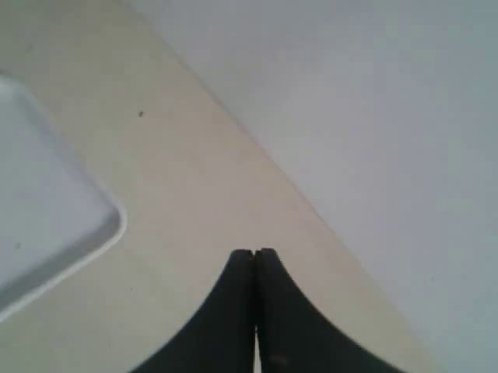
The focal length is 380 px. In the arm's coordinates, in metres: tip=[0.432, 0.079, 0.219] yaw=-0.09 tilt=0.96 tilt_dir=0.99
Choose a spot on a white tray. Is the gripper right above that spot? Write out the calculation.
White tray: pixel (61, 219)
Going straight down, the gripper lands at: (70, 324)
Gap right in the image ≈ -0.022 m
Gap up in the image ≈ 0.080 m
Image right, in the arm's axes = (cos(yaw), sin(yaw)) = (cos(-0.09), sin(-0.09)) = (0.996, -0.090)
Image up, in the arm's axes = (-sin(yaw), cos(yaw)) = (0.090, 0.996)
Move = gap right × image right + gap up × image up = -0.022 × (0.996, -0.090) + 0.080 × (0.090, 0.996) = (-0.015, 0.082) m
Target = tip + move = (0.432, 0.079) + (-0.015, 0.082) = (0.417, 0.161) m
Length of the move = √((-0.015)² + 0.082²) = 0.083 m
Lined up (within 0.02 m)? 0.083 ≥ 0.02, so no
